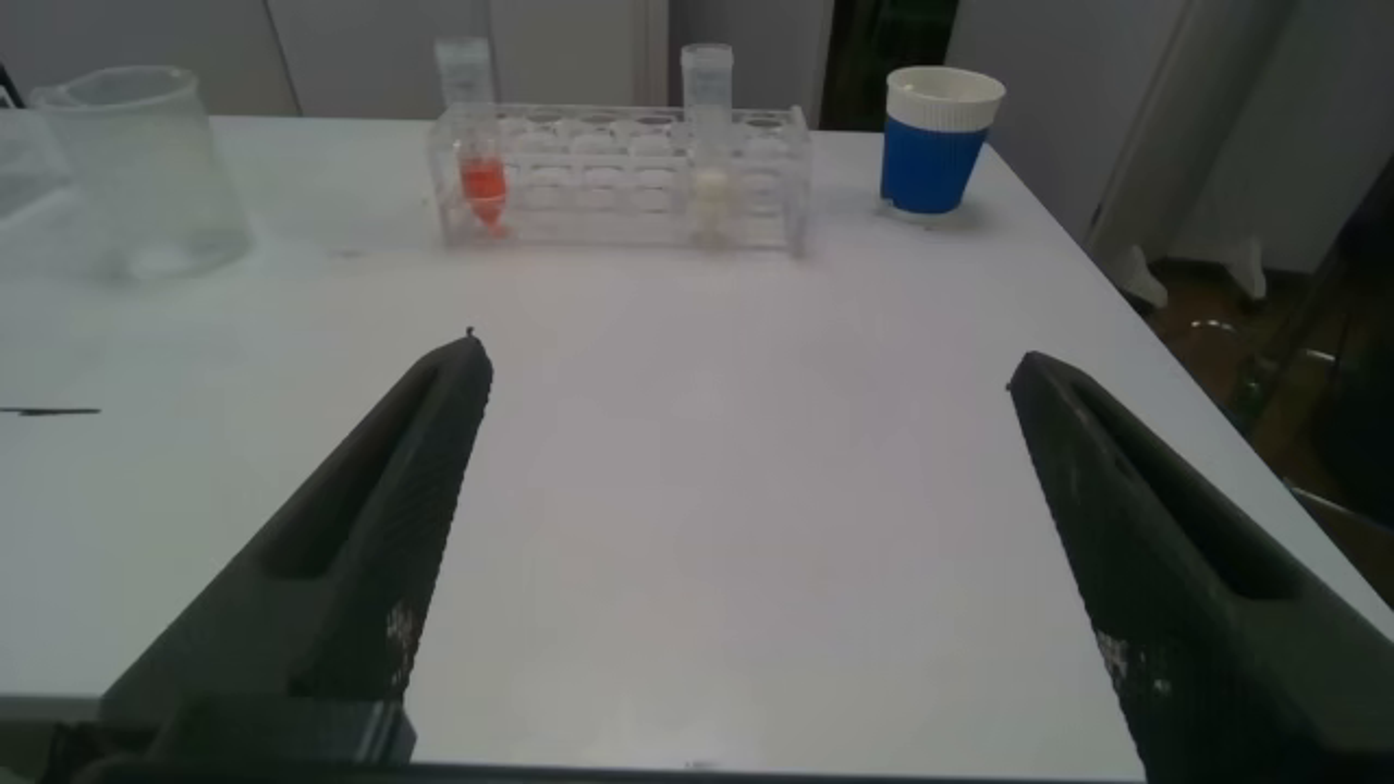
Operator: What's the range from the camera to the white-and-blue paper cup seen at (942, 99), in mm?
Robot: 449 mm
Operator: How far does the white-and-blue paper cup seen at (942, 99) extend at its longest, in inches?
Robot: 4.0 in
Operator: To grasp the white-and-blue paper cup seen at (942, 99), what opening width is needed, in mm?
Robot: 63 mm
